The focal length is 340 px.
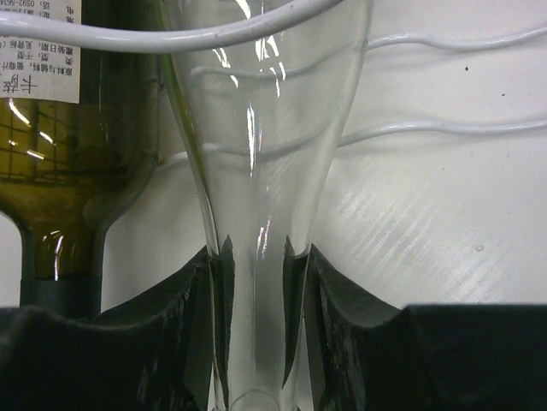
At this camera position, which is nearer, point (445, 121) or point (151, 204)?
point (445, 121)

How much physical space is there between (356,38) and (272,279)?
0.13 m

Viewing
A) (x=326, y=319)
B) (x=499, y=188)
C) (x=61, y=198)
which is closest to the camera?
(x=326, y=319)

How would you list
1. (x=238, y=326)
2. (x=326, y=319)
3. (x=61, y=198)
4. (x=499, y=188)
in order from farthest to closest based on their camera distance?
(x=238, y=326), (x=499, y=188), (x=61, y=198), (x=326, y=319)

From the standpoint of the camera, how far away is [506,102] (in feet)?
0.49

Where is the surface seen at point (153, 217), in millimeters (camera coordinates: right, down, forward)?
(-66, 6, 181)

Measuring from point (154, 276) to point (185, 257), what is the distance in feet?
0.07

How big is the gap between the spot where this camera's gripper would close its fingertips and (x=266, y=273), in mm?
23

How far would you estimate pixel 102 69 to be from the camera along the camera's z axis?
0.395 feet

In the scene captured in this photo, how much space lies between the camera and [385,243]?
15.4 cm

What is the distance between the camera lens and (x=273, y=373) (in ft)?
0.53

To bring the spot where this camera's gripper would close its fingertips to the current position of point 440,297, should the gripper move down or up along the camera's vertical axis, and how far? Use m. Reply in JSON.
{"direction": "down", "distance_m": 0.020}

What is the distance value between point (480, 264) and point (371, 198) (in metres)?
0.06

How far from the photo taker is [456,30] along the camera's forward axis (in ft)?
0.52

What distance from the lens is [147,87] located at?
14.1 cm

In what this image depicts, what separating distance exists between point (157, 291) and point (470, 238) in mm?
131

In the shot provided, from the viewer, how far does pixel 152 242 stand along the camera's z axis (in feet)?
0.59

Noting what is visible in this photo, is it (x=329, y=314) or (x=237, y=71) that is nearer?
(x=329, y=314)

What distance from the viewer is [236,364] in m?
0.16

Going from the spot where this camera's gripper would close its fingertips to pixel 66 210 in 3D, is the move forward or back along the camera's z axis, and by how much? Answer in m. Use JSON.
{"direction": "back", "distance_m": 0.023}

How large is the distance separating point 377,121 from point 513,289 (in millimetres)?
95

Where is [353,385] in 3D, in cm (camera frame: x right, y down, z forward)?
(1.0, 2.3, 4.3)

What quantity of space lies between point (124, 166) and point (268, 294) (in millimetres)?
89

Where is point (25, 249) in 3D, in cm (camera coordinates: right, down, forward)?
(-9.7, 1.6, 12.8)

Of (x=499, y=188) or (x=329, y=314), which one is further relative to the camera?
(x=499, y=188)

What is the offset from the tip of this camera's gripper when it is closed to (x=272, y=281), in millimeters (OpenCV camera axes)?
(4, 17, 18)

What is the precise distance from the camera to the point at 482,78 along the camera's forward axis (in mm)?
153
